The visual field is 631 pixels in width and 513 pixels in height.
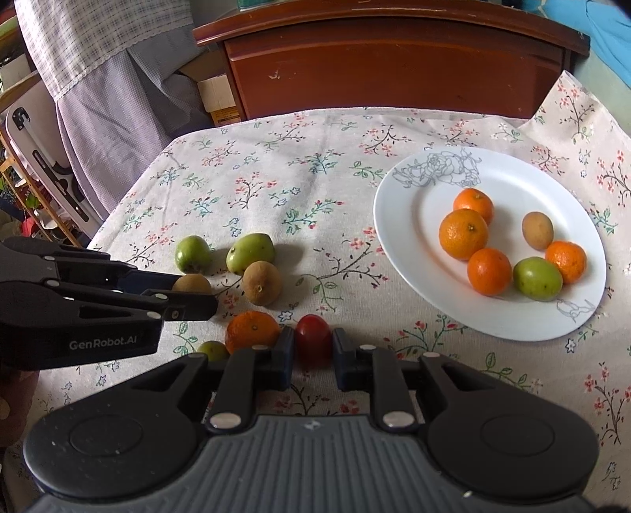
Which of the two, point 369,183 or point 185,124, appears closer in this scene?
point 369,183

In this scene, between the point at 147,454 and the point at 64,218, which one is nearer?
the point at 147,454

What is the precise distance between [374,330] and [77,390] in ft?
0.795

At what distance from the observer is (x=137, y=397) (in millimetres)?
58

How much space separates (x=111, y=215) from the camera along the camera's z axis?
317mm

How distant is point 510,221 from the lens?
20.1cm

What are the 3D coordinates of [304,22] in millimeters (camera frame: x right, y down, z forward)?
(-8, -281, 253)

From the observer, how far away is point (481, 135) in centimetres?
28.4

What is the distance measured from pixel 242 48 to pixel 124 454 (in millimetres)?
410

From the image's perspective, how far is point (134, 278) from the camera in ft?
0.567

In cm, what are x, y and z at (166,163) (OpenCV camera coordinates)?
(-20.8, -14.7, 36.8)

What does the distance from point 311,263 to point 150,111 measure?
487 mm

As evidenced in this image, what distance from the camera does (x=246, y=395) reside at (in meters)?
0.068

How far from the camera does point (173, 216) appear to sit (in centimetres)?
28.6

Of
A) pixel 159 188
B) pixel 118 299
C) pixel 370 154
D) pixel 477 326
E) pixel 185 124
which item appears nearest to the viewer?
pixel 118 299

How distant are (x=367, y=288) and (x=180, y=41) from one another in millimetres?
633

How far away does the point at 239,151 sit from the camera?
34.6cm

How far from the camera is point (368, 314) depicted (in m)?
0.181

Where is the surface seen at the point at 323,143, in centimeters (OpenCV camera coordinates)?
(1.4, -13.9, 31.6)

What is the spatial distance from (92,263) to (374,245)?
0.199m

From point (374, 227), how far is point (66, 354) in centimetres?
21.5

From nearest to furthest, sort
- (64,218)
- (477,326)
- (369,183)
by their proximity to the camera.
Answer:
1. (477,326)
2. (369,183)
3. (64,218)

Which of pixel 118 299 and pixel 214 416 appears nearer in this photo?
pixel 214 416
